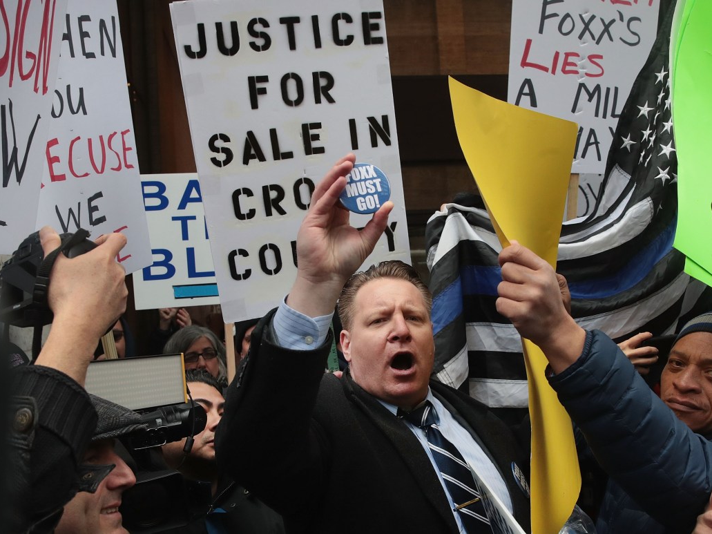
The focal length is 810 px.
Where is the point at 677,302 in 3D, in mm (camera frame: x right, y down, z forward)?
(1118, 123, 2836)

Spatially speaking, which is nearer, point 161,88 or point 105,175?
point 105,175

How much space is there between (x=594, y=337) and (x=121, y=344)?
3446mm

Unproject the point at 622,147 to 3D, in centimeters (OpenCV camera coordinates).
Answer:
(95, -42, 289)

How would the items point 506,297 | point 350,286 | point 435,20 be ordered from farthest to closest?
point 435,20 > point 350,286 > point 506,297

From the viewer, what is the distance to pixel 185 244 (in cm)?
453

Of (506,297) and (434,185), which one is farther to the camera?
(434,185)

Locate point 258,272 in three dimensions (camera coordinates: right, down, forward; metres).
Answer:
(-0.32, 0.02, 2.70)

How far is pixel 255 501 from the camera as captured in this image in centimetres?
265

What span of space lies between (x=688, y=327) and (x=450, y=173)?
6.00 m

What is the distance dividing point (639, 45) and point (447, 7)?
3866 millimetres

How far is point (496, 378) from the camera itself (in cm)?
281

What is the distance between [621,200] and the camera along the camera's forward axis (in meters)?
2.88

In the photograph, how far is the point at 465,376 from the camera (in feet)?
9.08

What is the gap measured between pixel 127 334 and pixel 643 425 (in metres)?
3.70

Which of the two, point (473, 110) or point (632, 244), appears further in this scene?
point (632, 244)

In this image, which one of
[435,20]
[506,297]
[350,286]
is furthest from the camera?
[435,20]

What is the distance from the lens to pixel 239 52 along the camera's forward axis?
278 cm

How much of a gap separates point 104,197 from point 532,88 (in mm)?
2020

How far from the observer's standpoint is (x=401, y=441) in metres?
1.98

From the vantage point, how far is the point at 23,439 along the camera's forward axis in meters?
1.03

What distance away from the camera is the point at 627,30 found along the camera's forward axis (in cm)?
377

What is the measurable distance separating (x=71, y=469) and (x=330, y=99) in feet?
6.18
